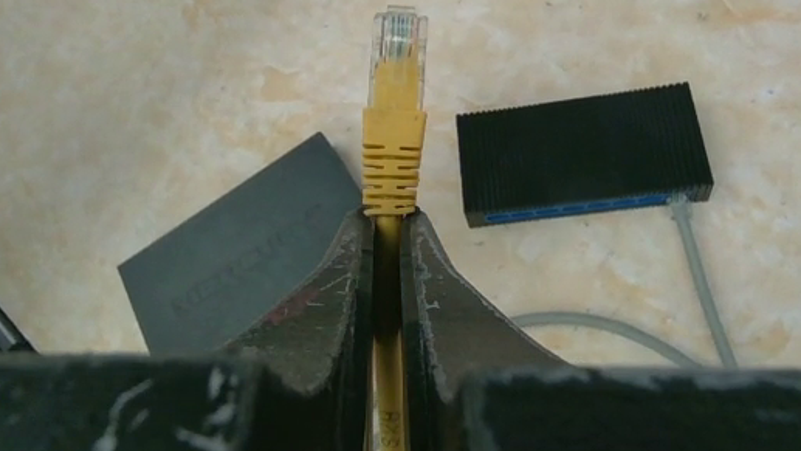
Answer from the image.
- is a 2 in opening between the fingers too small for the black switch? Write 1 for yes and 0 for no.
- 1
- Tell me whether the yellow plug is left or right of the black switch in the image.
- left
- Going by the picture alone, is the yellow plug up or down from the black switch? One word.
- up
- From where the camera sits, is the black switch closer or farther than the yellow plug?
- farther
